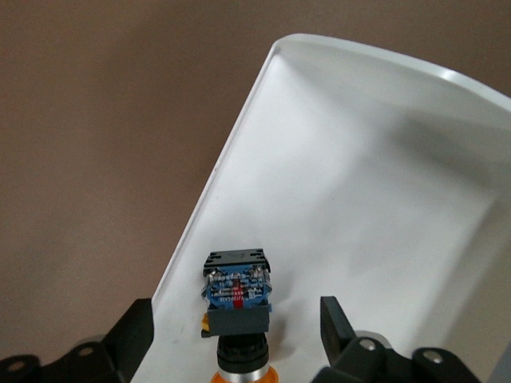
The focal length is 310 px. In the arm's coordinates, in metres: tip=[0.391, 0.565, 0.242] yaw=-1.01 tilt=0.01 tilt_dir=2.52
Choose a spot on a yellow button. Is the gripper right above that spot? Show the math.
Yellow button: at (237, 298)
Where the gripper would land: (238, 297)
Gap right in the image ≈ 0.000 m
Gap up in the image ≈ 0.000 m
Image right, in the arm's axes = (cos(yaw), sin(yaw)) = (cos(-1.01), sin(-1.01)) = (0.532, -0.847)
Image up, in the arm's axes = (-sin(yaw), cos(yaw)) = (0.847, 0.532)
Move = gap right * image right + gap up * image up = 0.000 * (0.532, -0.847) + 0.000 * (0.847, 0.532) = (0.000, 0.000) m
Target = tip + move = (0.391, 0.565) + (0.000, 0.000) = (0.391, 0.565) m
Length of the move = sqrt(0.000^2 + 0.000^2) = 0.000 m
Lined up (within 0.02 m)? 0.000 < 0.02, so yes
